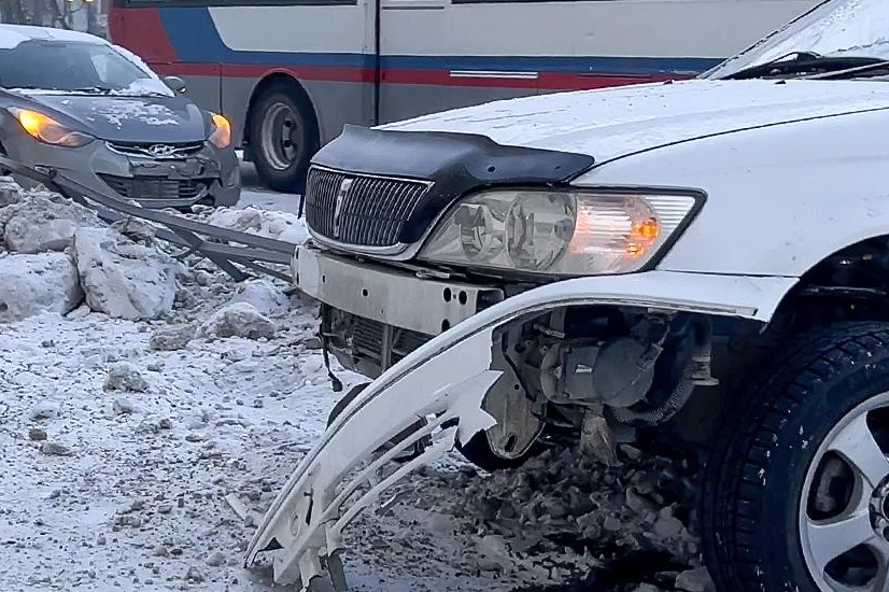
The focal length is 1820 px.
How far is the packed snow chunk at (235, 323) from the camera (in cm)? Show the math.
Edge pixels: (206, 324), (275, 328)
True size ≈ 28.3 cm
Apparent size = √((275 - 206)² + (328 - 324)²) = 69 px
Distance = focal length × true size / apparent size = 1820 × 28.3 / 69 = 746.5 cm
